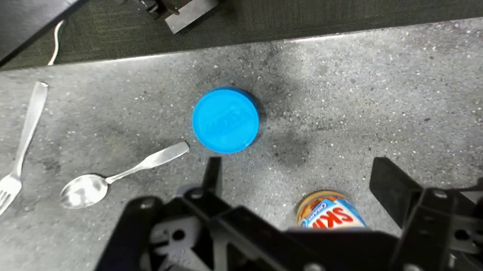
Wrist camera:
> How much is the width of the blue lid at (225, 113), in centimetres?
7.1
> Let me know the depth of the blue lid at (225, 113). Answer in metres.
0.292
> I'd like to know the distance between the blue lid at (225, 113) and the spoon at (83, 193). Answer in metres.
0.201
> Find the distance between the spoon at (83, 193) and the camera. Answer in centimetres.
33.3
